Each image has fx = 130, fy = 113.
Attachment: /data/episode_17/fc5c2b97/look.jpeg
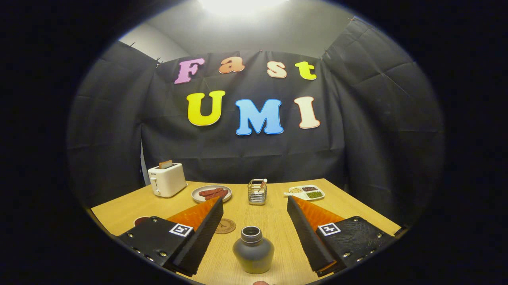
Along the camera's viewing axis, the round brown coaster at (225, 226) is 13.7 inches out.
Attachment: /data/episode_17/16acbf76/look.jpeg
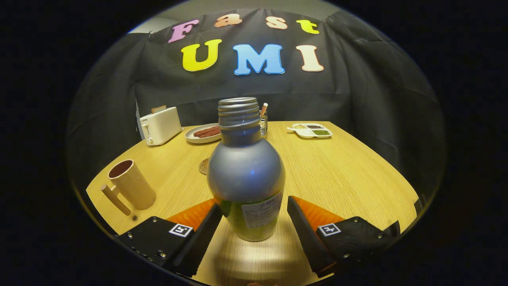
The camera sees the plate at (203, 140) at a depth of 18.2 inches.
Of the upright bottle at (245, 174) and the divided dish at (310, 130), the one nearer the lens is the upright bottle.
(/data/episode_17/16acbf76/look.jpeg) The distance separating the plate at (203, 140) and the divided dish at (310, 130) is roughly 16.7 inches.
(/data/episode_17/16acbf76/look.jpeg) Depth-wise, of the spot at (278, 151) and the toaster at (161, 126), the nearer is the spot at (278, 151).
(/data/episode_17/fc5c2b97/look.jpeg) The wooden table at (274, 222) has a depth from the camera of 14.6 inches.
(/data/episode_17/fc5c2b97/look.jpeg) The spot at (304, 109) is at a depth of 35.1 inches.
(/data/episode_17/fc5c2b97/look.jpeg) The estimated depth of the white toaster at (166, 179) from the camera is 21.5 inches.
